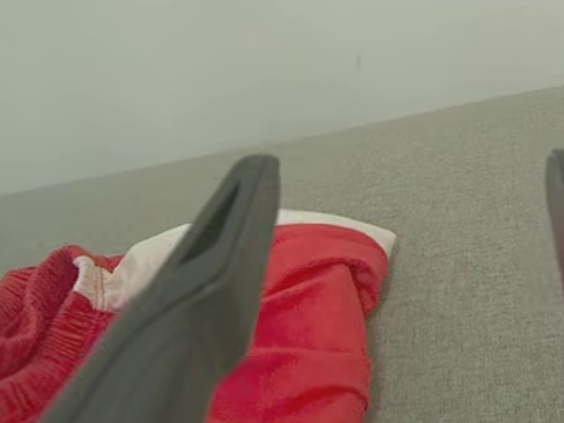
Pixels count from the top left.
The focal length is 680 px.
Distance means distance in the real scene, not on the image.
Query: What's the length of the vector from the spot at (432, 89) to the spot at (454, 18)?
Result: around 7.5 cm
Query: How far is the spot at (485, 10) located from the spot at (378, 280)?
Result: around 40.4 cm
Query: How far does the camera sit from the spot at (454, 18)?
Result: around 61.1 cm
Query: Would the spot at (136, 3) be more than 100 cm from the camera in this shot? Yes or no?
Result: no
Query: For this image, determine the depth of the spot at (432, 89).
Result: around 65.0 cm
